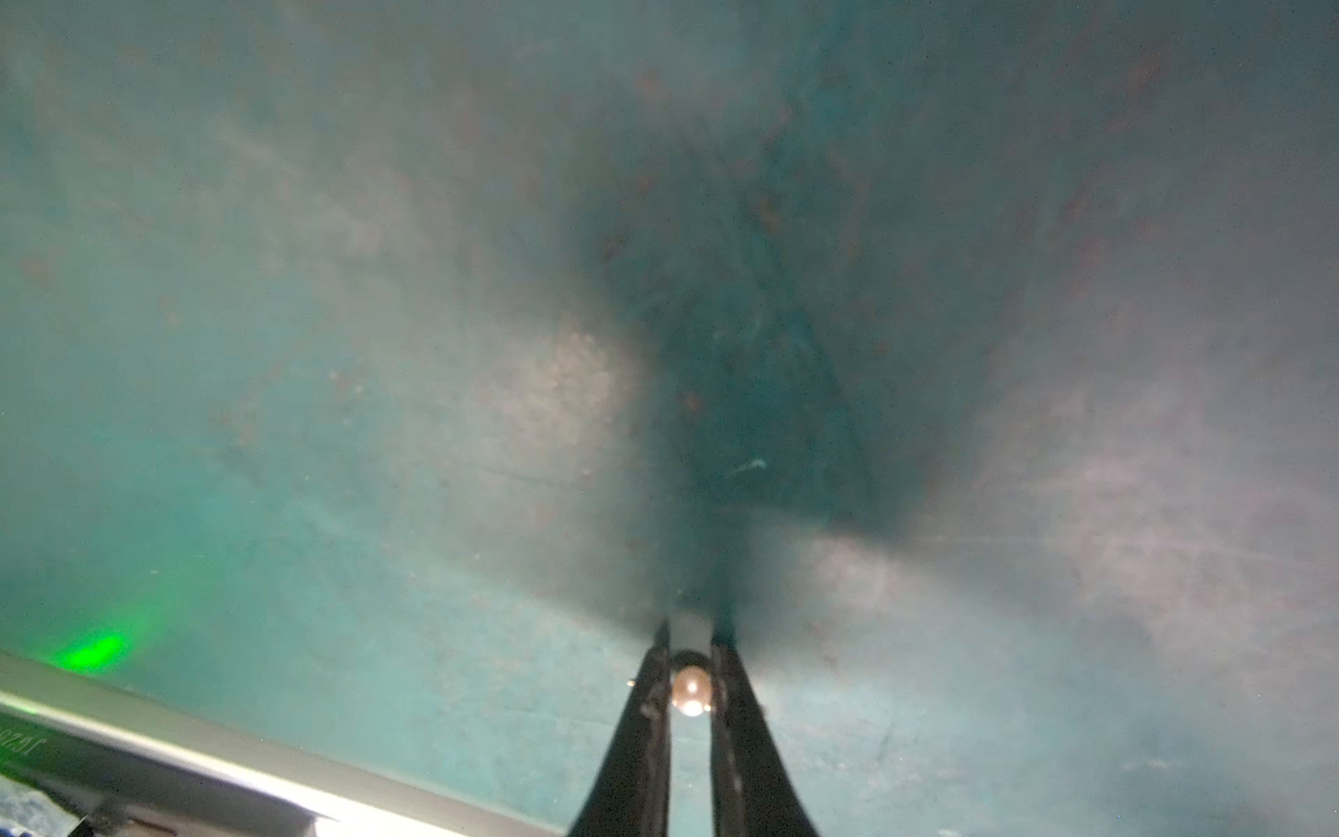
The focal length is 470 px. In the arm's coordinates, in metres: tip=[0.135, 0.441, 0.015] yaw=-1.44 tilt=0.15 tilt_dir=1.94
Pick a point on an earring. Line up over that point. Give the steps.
Earring: at (688, 688)
Going straight down, the gripper lands at: (678, 679)
Error right in the picture ≈ 0.002 m
Error up in the picture ≈ 0.002 m
Picture right, in the arm's axes = (cos(yaw), sin(yaw)) = (cos(-1.44), sin(-1.44)) = (0.130, -0.991)
Picture up, in the arm's axes = (-sin(yaw), cos(yaw)) = (0.991, 0.130)
Move = error right × picture right + error up × picture up = 0.002 × (0.130, -0.991) + 0.002 × (0.991, 0.130) = (0.002, -0.002) m
New position = tip + move = (0.135, 0.441) + (0.002, -0.002) = (0.137, 0.439) m
Distance to move = √(0.002² + (-0.002)²) = 0.003 m
Lined up to begin with (within 0.02 m)? 0.003 < 0.02, so yes
